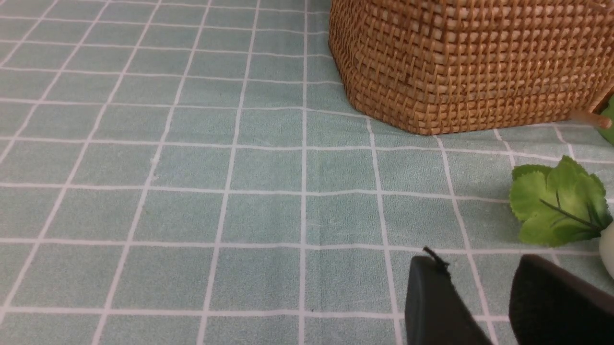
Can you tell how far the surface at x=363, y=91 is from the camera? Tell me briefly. About 12.3 inches.
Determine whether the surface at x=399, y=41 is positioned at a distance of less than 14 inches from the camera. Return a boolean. True
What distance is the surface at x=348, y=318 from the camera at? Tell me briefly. Estimated at 8.4 inches.
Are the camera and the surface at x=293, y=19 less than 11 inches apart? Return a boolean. False
